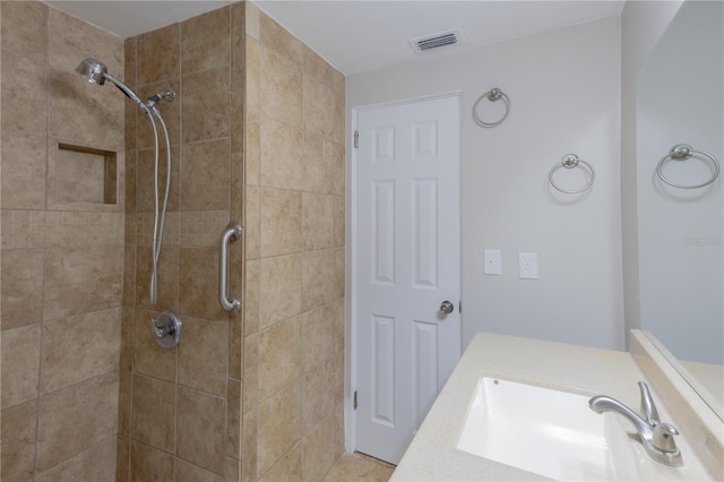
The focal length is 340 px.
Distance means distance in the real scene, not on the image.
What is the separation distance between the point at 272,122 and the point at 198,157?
348 millimetres

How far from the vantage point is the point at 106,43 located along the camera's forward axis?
158 cm

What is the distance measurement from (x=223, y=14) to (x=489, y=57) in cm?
126

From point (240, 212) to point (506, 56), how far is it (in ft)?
4.89

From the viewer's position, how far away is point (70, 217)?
1.46 meters

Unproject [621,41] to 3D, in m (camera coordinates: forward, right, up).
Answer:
(1.50, 1.13, 0.87)

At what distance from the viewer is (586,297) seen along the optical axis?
1.58 m

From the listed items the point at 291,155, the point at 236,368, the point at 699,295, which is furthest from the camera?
the point at 291,155

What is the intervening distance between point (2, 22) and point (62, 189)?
0.62 metres

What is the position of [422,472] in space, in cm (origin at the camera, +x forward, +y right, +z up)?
(72, 13, -49)

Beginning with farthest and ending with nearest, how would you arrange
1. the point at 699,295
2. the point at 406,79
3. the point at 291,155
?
the point at 406,79
the point at 291,155
the point at 699,295

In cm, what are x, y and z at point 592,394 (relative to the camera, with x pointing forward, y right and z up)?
(105, 70, -47)

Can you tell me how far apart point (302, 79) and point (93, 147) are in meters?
1.01

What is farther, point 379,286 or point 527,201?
point 379,286

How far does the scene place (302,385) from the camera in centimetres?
173

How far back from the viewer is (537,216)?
5.45ft

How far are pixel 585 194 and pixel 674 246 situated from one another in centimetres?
61

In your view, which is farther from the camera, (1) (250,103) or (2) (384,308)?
(2) (384,308)

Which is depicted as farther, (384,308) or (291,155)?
(384,308)

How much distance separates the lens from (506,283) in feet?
5.68

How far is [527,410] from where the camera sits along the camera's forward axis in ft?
3.67

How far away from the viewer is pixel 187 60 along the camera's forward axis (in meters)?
1.49

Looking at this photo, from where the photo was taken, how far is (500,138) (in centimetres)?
173
